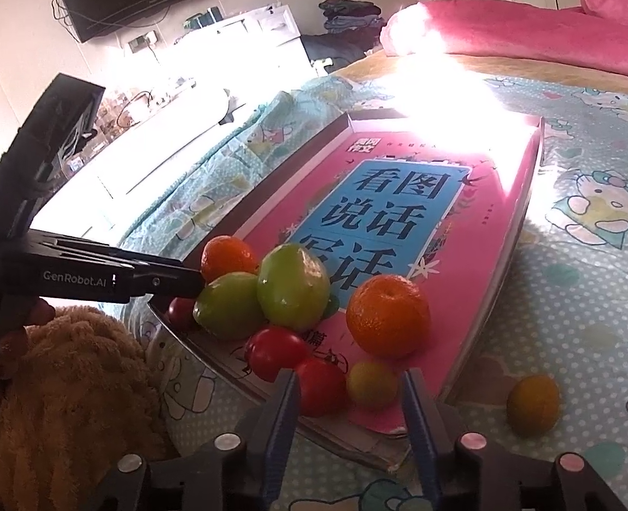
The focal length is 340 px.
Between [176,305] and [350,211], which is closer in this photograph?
[176,305]

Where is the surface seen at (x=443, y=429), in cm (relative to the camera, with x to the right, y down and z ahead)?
(3.3, 4.5, 7.4)

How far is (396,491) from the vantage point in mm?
118

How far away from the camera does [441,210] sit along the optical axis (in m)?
0.23

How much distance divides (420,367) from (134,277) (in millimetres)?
150

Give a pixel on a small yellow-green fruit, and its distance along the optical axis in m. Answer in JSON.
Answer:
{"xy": [371, 383], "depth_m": 0.138}

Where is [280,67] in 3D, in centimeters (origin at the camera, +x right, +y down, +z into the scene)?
(-17.7, -88.2, 139.7)

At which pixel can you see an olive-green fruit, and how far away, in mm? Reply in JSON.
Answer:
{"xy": [533, 405], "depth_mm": 108}

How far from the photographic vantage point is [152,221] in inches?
17.16

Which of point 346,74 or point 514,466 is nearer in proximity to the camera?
point 514,466

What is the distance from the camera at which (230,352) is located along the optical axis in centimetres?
20.1

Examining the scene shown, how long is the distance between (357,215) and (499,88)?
33.2 centimetres

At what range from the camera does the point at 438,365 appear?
5.76 inches

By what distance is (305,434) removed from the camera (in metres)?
0.12

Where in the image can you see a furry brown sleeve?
(62, 390)

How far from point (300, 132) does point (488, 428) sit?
42.7 cm

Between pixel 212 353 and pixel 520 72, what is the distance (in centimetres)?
58.5

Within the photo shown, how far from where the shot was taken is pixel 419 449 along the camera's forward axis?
7.6cm

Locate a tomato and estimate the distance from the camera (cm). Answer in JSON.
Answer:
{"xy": [321, 385], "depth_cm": 14.3}

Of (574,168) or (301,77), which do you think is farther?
(301,77)

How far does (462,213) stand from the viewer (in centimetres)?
21.8
